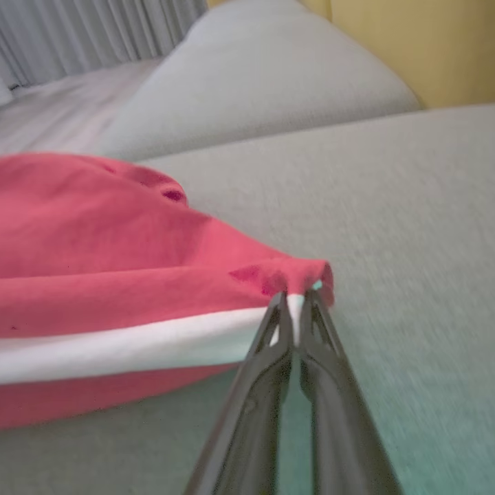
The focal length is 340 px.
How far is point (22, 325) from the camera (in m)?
0.120
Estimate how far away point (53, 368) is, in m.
0.114
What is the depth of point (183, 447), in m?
0.135
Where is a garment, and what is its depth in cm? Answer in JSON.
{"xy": [58, 296], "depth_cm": 11.9}
